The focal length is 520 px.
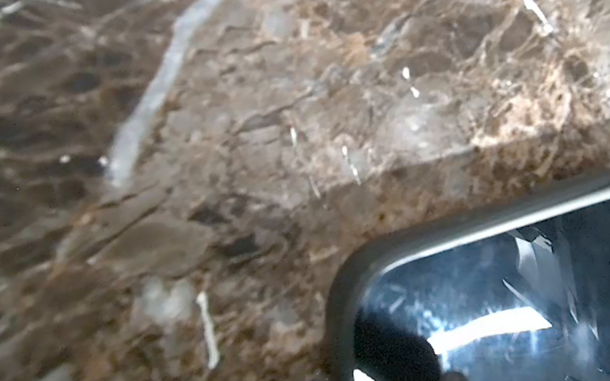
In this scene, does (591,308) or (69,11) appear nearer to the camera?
(69,11)

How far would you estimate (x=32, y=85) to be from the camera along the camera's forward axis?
0.085 metres

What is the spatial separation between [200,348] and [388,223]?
0.131 ft

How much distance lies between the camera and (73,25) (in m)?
0.085

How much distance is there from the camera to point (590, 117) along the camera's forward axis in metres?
0.120

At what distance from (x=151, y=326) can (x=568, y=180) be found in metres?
0.090

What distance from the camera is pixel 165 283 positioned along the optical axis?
0.310 ft

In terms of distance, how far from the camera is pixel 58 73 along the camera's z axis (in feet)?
0.280

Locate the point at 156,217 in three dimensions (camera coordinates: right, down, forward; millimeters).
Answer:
(-24, 3, 93)

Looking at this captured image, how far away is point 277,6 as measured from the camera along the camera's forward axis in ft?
0.307

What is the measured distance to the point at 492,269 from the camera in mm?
100

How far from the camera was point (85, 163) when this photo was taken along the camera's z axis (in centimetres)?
8.8

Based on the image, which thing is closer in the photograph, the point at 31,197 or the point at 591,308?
the point at 31,197

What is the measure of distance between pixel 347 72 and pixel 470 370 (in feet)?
0.195

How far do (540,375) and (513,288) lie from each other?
0.068 ft

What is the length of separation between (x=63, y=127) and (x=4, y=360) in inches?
1.31

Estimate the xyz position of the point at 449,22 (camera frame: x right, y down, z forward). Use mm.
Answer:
(31, -34, 105)

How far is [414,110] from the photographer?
105 mm

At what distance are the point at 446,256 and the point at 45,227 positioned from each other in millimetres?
66

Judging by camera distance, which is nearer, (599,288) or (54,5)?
(54,5)

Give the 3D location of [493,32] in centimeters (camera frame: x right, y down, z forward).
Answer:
(4.2, -3.3, 10.8)
